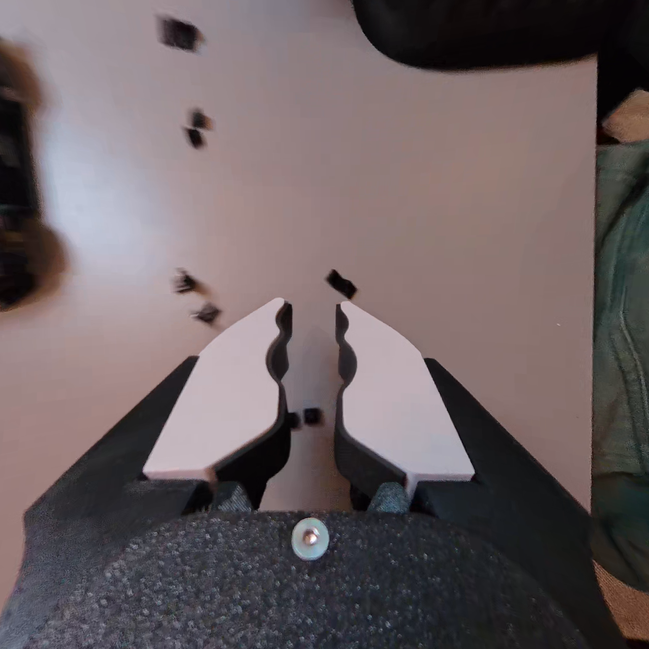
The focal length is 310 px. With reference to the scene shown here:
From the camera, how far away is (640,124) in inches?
12.19

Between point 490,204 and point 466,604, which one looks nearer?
point 466,604

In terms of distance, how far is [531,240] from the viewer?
0.640 feet

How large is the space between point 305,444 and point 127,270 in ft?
0.450

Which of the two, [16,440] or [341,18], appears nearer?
[16,440]

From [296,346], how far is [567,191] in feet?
0.651

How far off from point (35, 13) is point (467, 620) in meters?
0.321

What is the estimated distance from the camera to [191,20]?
186 mm

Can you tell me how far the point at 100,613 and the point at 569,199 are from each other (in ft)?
0.895

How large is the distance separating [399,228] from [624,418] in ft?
0.578

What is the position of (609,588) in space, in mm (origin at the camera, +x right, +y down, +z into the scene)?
(206, 191, 227)

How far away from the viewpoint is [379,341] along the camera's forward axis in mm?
101

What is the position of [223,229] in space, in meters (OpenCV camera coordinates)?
(-0.059, -0.055, 0.175)

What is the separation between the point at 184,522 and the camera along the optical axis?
1.96 inches

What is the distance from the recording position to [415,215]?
189 mm

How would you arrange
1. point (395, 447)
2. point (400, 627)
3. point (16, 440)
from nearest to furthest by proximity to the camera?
point (400, 627) → point (395, 447) → point (16, 440)

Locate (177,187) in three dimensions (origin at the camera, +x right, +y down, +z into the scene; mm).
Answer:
(-85, -79, 175)

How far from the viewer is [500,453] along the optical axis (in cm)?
6.8

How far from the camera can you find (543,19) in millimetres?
192

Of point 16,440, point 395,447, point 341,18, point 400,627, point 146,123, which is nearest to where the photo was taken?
point 400,627

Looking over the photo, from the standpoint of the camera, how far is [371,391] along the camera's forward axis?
3.23 inches

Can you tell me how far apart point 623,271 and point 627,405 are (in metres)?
0.079

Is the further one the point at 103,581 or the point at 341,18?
the point at 341,18
